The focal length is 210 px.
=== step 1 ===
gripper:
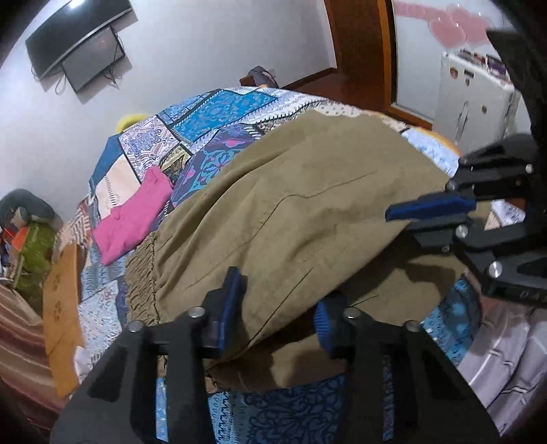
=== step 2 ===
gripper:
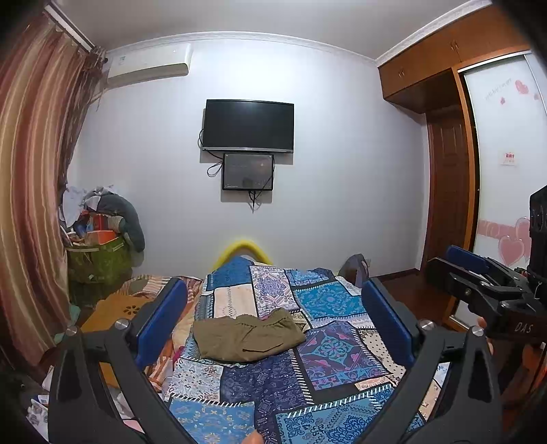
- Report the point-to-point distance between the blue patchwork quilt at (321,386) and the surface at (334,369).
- 0.069 m
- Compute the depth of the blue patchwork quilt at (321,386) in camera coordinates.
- 0.327 m
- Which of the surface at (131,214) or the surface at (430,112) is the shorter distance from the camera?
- The surface at (131,214)
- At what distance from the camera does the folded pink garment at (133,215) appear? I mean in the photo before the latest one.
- 0.414 m
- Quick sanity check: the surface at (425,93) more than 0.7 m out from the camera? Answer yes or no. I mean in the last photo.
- Yes
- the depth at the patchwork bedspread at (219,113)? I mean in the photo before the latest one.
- 0.514 m
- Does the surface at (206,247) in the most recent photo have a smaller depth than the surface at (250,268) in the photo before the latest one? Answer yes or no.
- No
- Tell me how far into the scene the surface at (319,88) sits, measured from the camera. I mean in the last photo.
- 1.671 m
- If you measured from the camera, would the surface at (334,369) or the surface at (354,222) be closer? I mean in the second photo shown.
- The surface at (334,369)
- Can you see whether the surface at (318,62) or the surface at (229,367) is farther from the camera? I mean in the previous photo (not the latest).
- The surface at (318,62)
